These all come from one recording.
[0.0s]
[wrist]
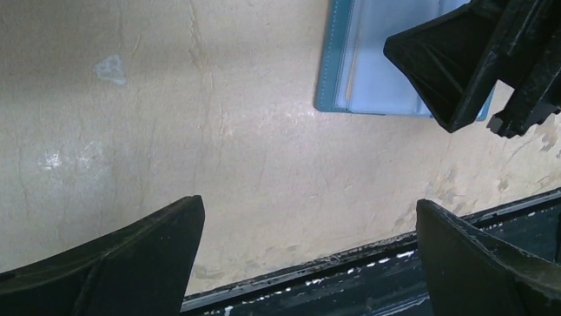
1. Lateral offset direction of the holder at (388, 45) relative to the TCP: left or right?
right
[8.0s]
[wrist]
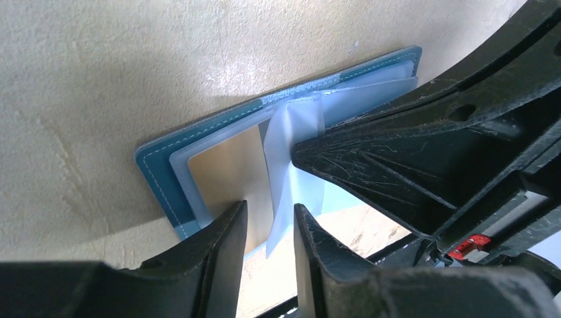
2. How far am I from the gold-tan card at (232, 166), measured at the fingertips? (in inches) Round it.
about 1 in
